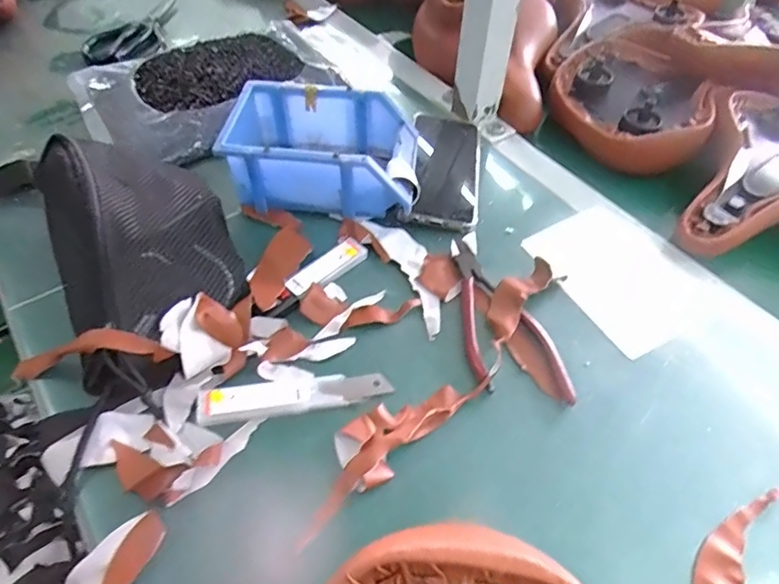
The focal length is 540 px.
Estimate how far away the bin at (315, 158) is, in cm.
54.3
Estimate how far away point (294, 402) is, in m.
0.393
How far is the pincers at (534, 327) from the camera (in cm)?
44.9
